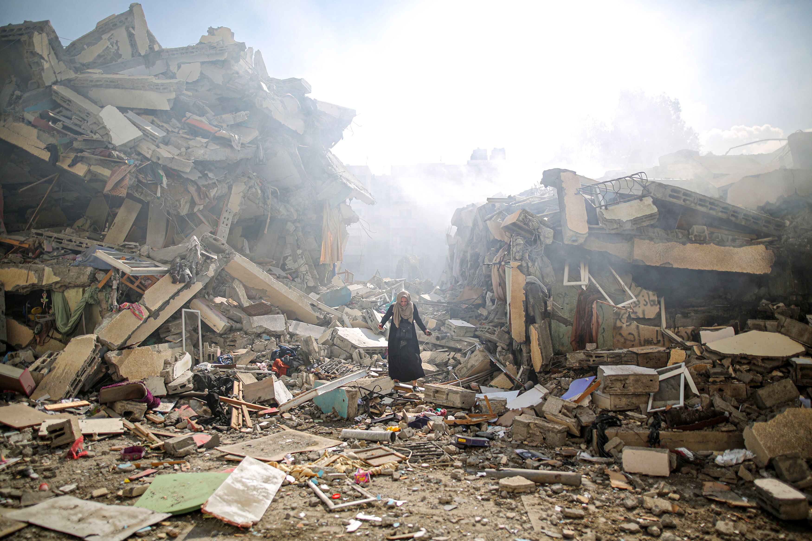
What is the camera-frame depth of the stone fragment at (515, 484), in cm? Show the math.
Edges: (499, 485), (534, 483)
Actual size parallel to the image plane ~ 30.9 cm
Size in the image = sqrt((534 - 499)**2 + (485 - 483)**2) = 35 px
Focal length ~ 400 px
Distance = focal length * actual size / size in the image = 400 * 30.9 / 35 = 353.1 cm
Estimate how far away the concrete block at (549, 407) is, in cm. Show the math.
Edges: (537, 415), (561, 398)
Actual size parallel to the image plane ~ 36.7 cm
Size in the image = sqrt((561 - 537)**2 + (415 - 398)**2) = 29 px
Distance = focal length * actual size / size in the image = 400 * 36.7 / 29 = 506.2 cm
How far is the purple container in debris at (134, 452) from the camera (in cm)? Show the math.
Edges: (120, 454), (145, 451)
Actual size parallel to the image plane ~ 25.9 cm
Size in the image = sqrt((145 - 120)**2 + (454 - 451)**2) = 25 px
Distance = focal length * actual size / size in the image = 400 * 25.9 / 25 = 414.4 cm
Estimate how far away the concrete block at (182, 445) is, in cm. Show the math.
Edges: (164, 450), (196, 442)
Actual size parallel to the image plane ~ 33.1 cm
Size in the image = sqrt((196 - 164)**2 + (450 - 442)**2) = 33 px
Distance = focal length * actual size / size in the image = 400 * 33.1 / 33 = 401.2 cm
